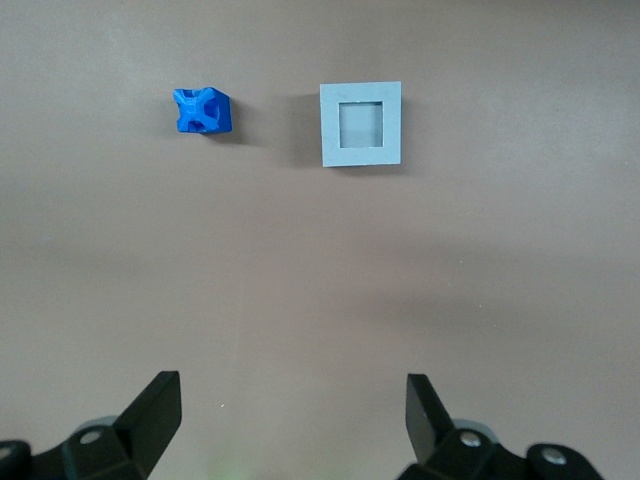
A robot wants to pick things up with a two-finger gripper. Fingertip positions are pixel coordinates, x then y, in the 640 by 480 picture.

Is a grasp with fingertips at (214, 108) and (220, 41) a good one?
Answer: No

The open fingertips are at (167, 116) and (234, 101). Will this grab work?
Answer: Yes

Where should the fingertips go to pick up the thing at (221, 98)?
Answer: [[183, 145], [220, 77]]

